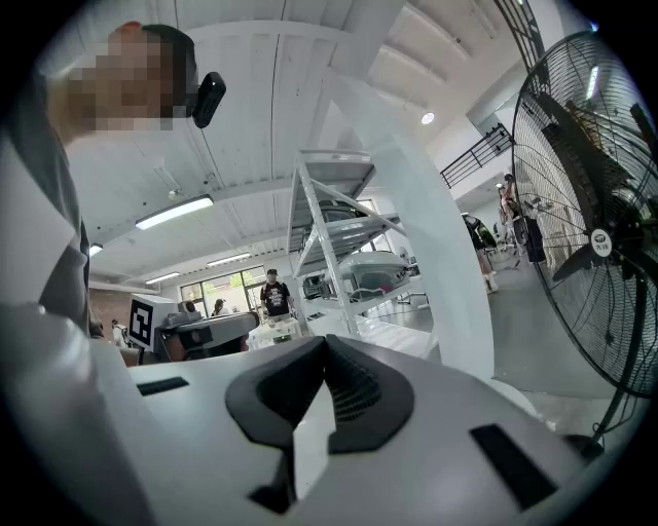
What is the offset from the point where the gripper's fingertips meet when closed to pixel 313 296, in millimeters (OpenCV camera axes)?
(-215, 432, 1939)

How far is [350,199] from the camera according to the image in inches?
30.55

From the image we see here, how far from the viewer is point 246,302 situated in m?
4.155

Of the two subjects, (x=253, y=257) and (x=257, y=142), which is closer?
(x=257, y=142)

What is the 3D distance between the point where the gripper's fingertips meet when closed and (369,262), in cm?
69.2

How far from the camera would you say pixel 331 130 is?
56.88 inches

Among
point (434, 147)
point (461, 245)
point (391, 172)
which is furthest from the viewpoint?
point (434, 147)

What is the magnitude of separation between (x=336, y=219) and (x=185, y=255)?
14.519ft

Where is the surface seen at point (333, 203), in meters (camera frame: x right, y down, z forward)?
(0.025, -0.360, 0.956)

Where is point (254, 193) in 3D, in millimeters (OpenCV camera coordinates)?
(-1138, -1012, 2117)

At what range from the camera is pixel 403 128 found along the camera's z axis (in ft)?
2.339

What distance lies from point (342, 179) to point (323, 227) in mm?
633

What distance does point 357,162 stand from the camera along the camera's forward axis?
0.942m

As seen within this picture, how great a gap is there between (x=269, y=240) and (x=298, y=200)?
3.200m

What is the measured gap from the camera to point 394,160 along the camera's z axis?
0.709m

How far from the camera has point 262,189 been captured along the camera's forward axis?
2163 millimetres

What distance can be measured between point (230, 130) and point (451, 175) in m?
6.283

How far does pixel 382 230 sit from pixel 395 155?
56.1cm

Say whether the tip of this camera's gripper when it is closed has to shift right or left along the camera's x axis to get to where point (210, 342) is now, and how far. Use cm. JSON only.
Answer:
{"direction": "left", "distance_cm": 12.9}

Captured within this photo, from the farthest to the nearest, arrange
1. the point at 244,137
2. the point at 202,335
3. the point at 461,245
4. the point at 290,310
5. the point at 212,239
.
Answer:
the point at 212,239
the point at 290,310
the point at 244,137
the point at 461,245
the point at 202,335

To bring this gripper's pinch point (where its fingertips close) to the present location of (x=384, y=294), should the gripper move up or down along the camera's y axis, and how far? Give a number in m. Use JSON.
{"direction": "down", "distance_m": 0.112}

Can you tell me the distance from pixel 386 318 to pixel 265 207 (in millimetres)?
3117

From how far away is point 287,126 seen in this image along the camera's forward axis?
55.66 inches

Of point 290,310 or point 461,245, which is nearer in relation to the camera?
point 461,245

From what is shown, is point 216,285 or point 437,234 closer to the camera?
point 437,234

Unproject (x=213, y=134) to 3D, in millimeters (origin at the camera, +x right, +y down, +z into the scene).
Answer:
(-1208, -1315, 1115)

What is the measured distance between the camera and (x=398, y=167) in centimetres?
70.3
